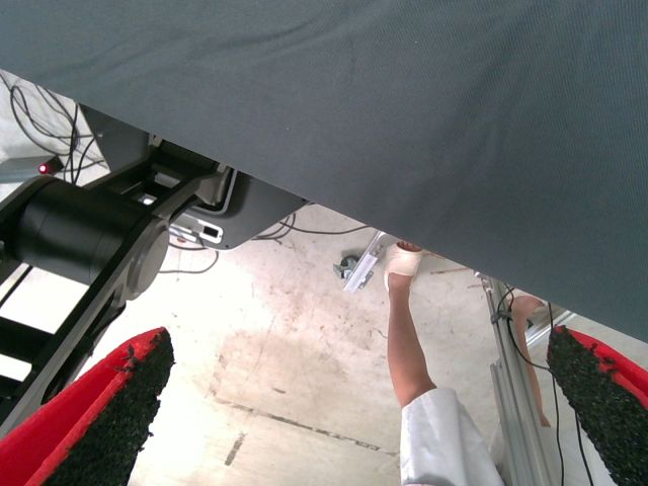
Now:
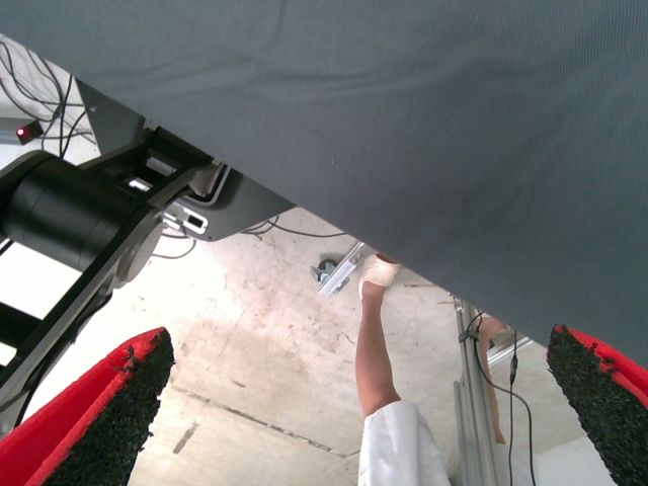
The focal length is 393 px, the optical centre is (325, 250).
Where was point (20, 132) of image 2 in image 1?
[42, 168]
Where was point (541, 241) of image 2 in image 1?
[523, 183]
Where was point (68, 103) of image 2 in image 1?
[82, 135]
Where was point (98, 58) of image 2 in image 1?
[42, 56]
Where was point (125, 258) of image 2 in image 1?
[132, 268]
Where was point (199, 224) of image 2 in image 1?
[215, 233]
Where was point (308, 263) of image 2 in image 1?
[330, 262]
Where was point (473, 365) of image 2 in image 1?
[508, 345]
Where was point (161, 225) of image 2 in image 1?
[169, 235]
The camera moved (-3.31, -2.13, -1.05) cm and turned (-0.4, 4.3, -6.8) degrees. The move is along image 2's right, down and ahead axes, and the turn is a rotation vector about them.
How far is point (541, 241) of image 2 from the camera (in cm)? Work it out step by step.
Match in image 1: (523, 183)
Lens distortion: small
Corrected for the turn = (523, 183) rotated by (0.4, -4.3, 6.8) degrees = (494, 204)
Disparity in x = 494 − 541 = -47 px
Pixels from centre = 494 − 325 = 169 px
Depth = (focal length × move right − pixels from centre × move ahead) ÷ disparity = (393 × (-3.31) − 169 × (-1.05)) ÷ (-47) = (-1300.83 − (-177.45)) ÷ (-47) = -1123.38 ÷ (-47) = 23.9 cm
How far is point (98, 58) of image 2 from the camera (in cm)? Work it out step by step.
Match in image 1: (42, 56)
Lens distortion: small
Corrected for the turn = (42, 56) rotated by (0.4, -4.3, 6.8) degrees = (21, 5)
Disparity in x = 21 − 98 = -77 px
Pixels from centre = 21 − 325 = -304 px
Depth = (focal length × move right − pixels from centre × move ahead) ÷ disparity = (393 × (-3.31) − (-304) × (-1.05)) ÷ (-77) = (-1300.83 − 319.2) ÷ (-77) = -1620.03 ÷ (-77) = 21.0 cm
